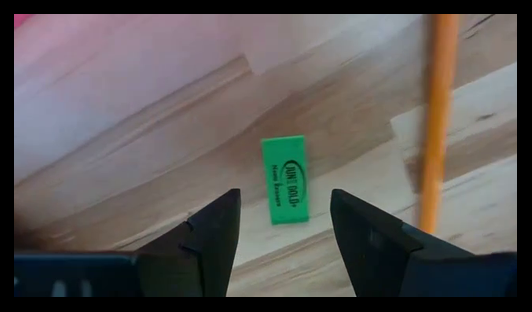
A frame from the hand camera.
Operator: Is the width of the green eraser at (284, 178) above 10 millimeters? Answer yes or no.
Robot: Yes.
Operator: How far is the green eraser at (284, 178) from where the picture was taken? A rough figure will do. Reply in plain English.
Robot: The estimated depth of the green eraser at (284, 178) from the camera is 130 millimeters.
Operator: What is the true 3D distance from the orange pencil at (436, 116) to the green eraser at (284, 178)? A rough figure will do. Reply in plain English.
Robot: The distance separating the orange pencil at (436, 116) and the green eraser at (284, 178) is roughly 78 millimeters.
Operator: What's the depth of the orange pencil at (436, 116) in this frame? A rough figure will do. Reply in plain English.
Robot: From where the picture was taken, the orange pencil at (436, 116) is about 119 millimeters away.
